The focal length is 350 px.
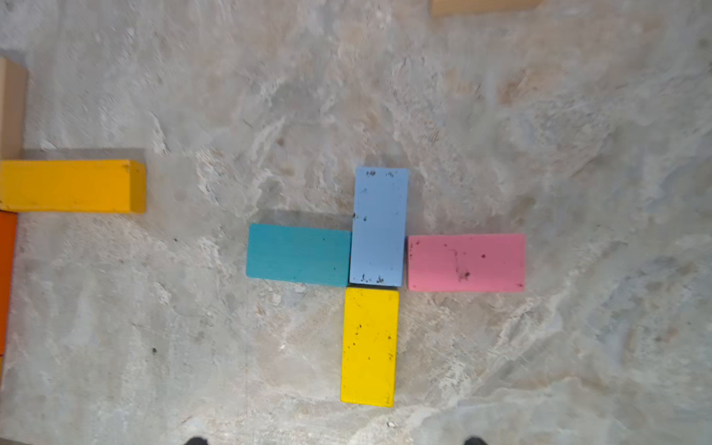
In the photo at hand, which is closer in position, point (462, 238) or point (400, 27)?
point (462, 238)

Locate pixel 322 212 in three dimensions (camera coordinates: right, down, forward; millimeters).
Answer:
(-21, -5, 212)

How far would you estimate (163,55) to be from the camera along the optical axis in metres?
0.225

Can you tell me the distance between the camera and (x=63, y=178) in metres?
0.207

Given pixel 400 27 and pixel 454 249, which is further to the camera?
pixel 400 27

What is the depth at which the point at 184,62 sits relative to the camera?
224mm

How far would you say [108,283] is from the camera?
216mm

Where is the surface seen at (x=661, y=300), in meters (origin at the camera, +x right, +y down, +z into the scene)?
(0.166, 0.041, 0.197)

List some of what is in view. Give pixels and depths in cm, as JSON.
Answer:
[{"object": "small four-block cross", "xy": [378, 226], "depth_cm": 19.5}]

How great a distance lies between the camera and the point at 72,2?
0.760 ft

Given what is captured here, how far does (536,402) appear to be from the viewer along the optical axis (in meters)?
0.196

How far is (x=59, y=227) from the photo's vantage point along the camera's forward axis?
0.724ft

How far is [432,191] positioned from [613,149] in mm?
100

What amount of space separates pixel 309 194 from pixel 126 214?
0.387ft

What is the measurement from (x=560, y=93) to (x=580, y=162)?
3.8cm

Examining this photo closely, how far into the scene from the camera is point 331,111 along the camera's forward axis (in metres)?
0.216

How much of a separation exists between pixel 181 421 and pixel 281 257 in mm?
119
